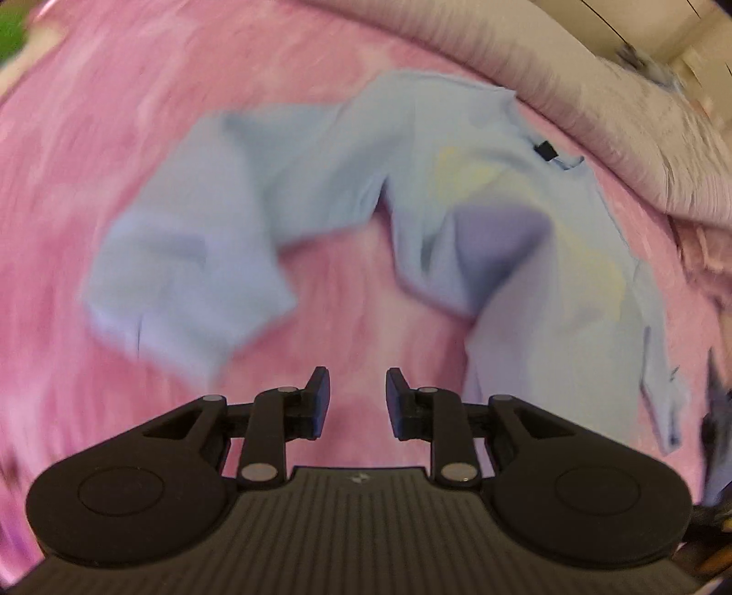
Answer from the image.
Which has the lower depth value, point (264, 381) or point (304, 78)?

Should be point (264, 381).

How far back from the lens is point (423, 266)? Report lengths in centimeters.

I'd estimate 26.6 cm.

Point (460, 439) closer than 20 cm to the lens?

yes

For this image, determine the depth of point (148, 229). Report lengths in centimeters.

18.0 cm.

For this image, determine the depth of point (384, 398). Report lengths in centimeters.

Close to 22.2 cm.

